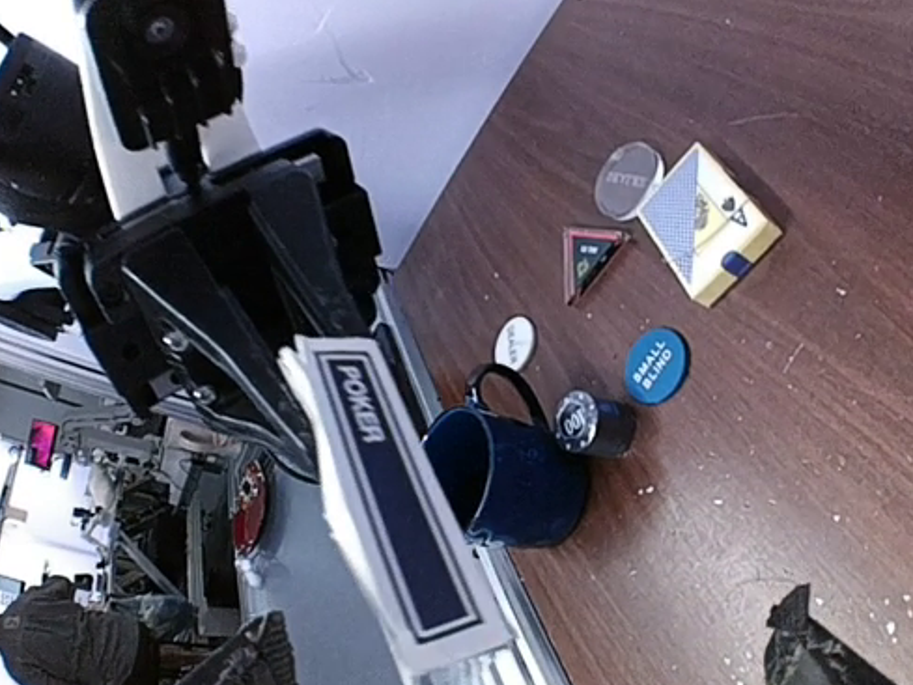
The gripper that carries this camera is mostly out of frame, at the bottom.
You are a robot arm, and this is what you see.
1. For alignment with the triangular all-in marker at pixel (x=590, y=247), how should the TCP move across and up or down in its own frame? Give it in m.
0.051 meters to the right and 0.055 meters down
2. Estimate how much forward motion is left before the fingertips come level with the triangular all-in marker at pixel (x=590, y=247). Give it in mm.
about 394 millimeters
